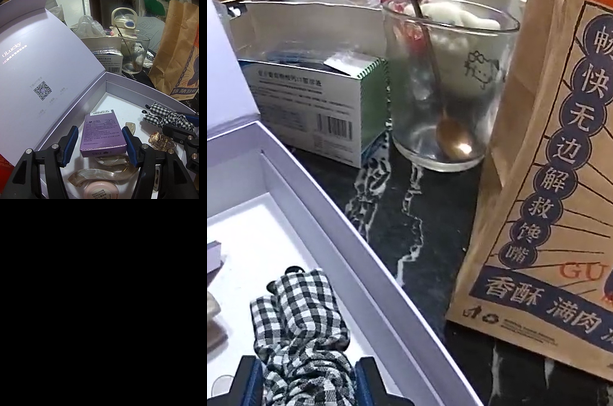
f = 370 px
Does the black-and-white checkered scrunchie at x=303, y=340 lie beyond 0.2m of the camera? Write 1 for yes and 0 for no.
0
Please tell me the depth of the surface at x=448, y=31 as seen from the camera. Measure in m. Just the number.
0.233
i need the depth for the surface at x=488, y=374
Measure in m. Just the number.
0.163
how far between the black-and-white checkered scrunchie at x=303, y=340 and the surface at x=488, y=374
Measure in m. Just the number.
0.101
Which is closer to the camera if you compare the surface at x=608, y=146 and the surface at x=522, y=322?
surface at x=608, y=146
